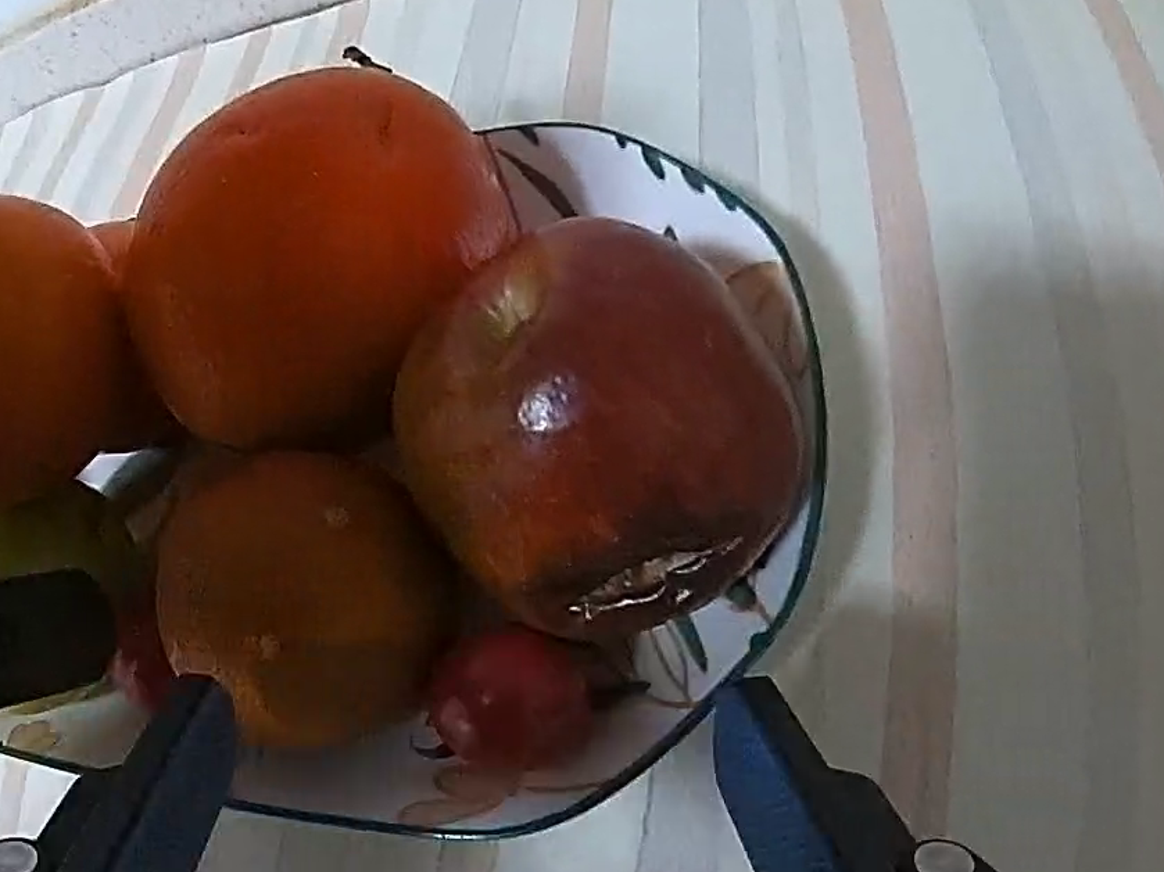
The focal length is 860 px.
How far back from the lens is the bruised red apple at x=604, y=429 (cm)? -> Approx. 12 cm
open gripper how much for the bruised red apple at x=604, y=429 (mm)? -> Approx. 59 mm
